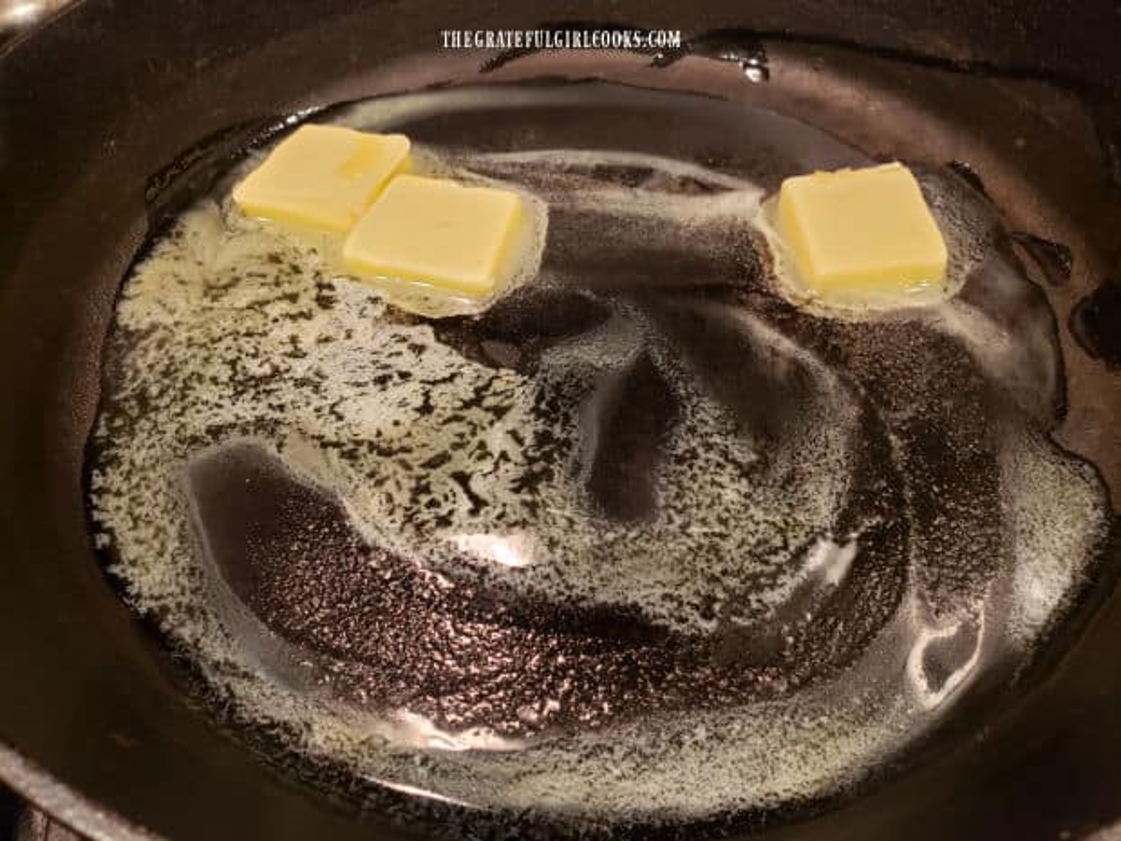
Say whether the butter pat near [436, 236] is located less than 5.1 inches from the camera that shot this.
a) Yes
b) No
b) No
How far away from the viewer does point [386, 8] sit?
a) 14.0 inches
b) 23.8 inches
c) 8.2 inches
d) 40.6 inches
a) 14.0 inches
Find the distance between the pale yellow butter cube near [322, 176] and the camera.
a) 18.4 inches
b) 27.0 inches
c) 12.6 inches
c) 12.6 inches
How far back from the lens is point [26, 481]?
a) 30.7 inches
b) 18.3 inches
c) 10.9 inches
c) 10.9 inches
